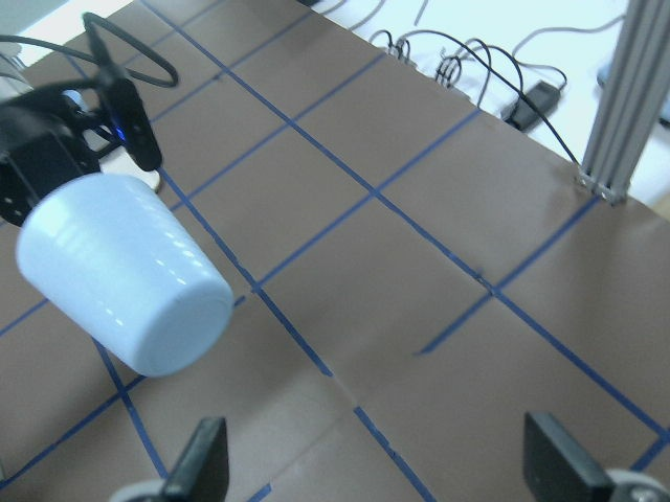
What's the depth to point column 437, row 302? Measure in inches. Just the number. 26.1
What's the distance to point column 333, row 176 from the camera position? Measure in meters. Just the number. 0.820
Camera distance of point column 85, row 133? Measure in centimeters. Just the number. 40.9
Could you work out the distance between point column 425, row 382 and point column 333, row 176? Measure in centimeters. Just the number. 37.7
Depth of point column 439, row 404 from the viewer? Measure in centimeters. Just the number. 59.4
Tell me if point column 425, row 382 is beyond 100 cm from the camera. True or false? False.
